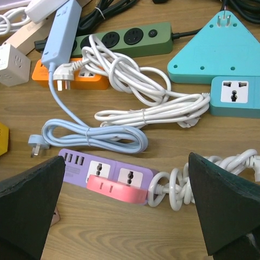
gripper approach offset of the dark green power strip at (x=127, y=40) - 285 mm
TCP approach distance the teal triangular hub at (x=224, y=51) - 209 mm
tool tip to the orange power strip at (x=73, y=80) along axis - 226 mm
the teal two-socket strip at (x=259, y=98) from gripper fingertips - 223 mm
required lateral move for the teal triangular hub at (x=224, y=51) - Right
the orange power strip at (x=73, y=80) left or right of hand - Left
